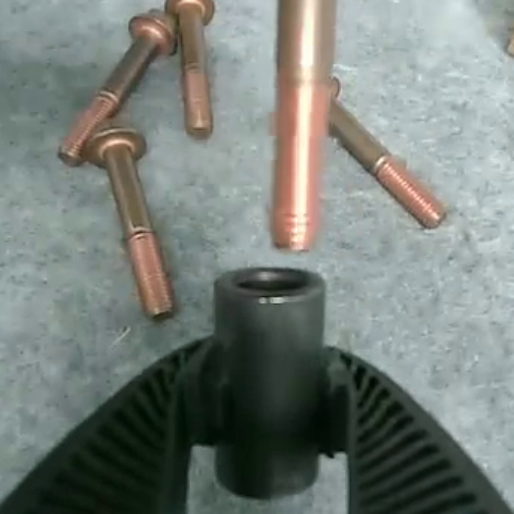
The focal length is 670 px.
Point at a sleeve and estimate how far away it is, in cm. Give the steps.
Location: (269, 307)
Opposite edges: (269, 267), (272, 498)
Apparent size = sqrt((272 - 269)^2 + (498 - 267)^2) = 231 px
Actual size ≈ 3.9 cm
Distance from the camera = focal length * actual size / apparent size = 670 * 3.9 / 231 = 11.3 cm
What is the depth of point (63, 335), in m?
0.197
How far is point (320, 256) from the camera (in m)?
0.222
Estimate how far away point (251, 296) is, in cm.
11.0
